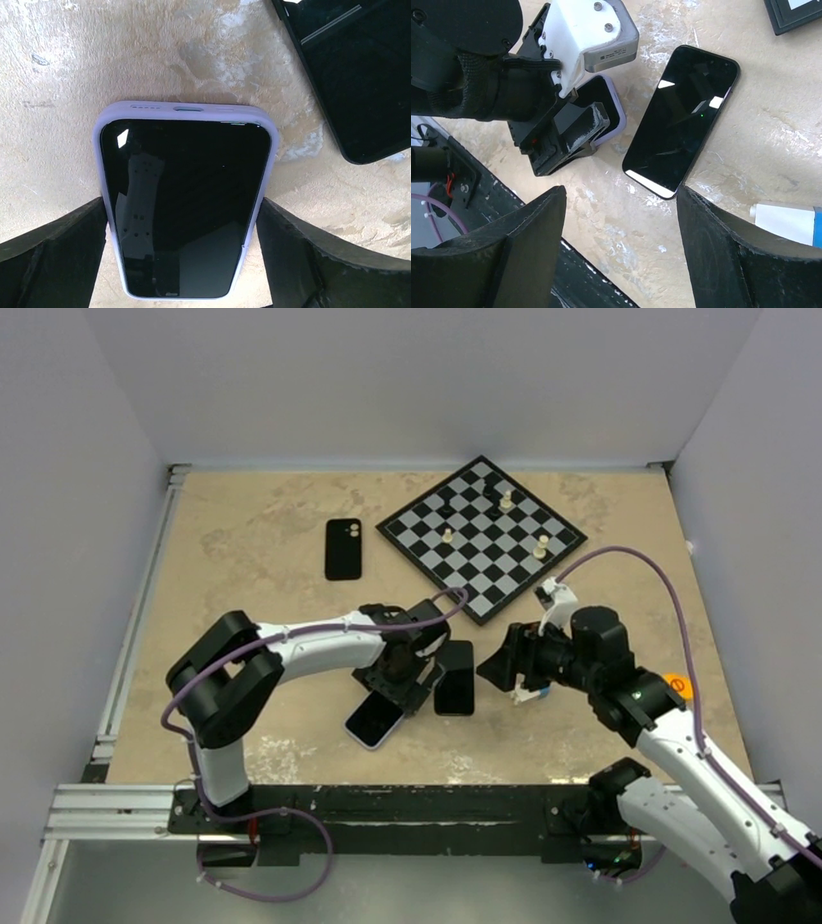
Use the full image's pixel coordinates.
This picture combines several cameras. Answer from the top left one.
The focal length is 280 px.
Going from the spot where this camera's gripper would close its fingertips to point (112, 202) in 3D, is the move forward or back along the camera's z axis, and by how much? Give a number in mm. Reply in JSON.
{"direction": "back", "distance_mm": 19}

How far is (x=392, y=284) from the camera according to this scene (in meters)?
0.048

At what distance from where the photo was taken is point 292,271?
3.64 inches

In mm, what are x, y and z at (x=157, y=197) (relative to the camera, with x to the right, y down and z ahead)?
(-23, 21, 128)

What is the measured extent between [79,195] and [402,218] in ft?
0.605

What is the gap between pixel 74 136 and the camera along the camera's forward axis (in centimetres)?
12.0

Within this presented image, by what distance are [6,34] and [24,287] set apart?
0.084 meters

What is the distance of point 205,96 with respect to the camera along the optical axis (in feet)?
0.365

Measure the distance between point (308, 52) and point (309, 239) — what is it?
63 mm

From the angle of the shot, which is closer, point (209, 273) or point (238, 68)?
point (238, 68)

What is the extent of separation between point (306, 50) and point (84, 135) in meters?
0.096

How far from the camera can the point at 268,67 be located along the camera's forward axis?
0.344 ft

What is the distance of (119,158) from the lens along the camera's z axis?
114mm

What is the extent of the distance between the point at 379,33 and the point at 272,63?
0.114 feet

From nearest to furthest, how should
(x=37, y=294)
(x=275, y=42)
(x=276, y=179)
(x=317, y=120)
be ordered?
(x=37, y=294) < (x=275, y=42) < (x=317, y=120) < (x=276, y=179)

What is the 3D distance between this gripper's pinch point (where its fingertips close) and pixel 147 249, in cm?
3.3

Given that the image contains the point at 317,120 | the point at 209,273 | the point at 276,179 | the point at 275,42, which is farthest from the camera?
the point at 209,273

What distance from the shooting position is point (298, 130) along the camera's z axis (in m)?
0.123

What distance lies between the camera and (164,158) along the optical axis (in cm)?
11.5

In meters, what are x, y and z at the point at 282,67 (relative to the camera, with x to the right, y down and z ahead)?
(0.029, -0.033, 0.105)

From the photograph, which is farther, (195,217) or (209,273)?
(209,273)

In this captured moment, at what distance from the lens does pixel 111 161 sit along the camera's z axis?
11.5 cm

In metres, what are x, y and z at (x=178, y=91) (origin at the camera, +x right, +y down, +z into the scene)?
(-0.011, -0.025, 0.109)

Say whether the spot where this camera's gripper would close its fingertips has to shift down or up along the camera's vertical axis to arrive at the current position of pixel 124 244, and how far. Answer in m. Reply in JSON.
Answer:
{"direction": "down", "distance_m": 0.023}

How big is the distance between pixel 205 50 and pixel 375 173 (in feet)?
0.348

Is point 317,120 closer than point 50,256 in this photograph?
No

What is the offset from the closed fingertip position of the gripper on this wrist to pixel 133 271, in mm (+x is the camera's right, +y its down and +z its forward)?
(-31, 44, 15)
